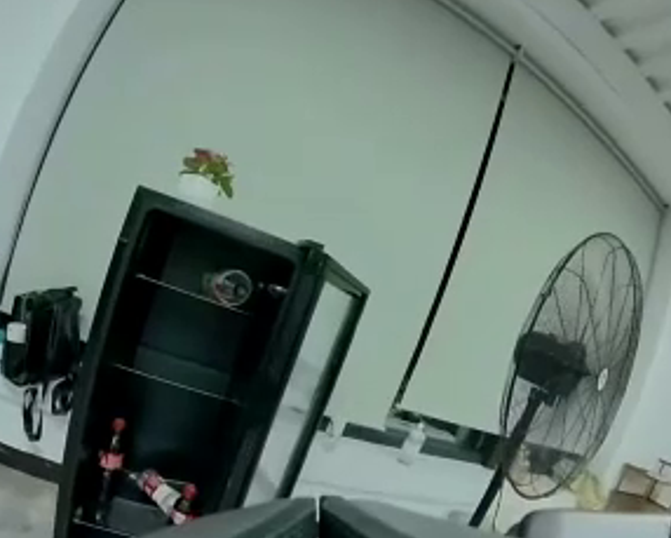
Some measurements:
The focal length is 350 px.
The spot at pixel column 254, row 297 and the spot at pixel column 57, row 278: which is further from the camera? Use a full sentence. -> Between the spot at pixel column 254, row 297 and the spot at pixel column 57, row 278, the more distant from the lens is the spot at pixel column 57, row 278.
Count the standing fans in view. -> One.
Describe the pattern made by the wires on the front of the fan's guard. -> The thin dark wires spread outward from the center like spokes.
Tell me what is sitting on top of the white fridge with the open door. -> A potted plant, but the fridge is black.
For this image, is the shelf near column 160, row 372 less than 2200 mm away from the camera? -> Yes.
